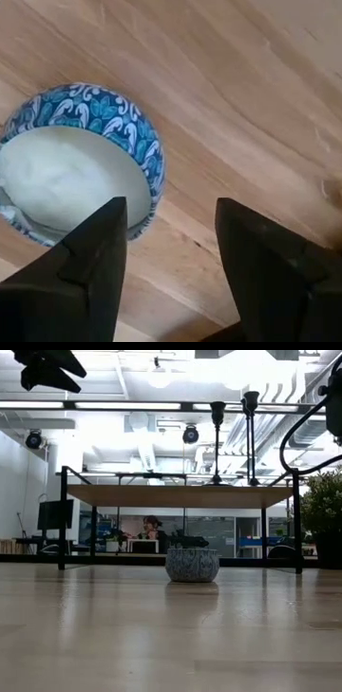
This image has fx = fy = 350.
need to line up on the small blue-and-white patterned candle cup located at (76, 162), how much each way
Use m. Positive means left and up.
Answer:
(0.035, 0.009)
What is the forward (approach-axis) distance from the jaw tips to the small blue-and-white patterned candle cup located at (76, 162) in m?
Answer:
0.018
